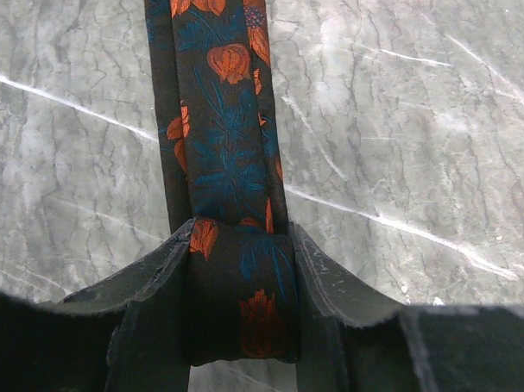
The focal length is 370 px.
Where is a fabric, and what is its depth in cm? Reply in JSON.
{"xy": [204, 12], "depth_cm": 16.3}
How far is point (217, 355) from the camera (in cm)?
11.6
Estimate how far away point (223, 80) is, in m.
0.158
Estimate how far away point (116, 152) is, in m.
0.168
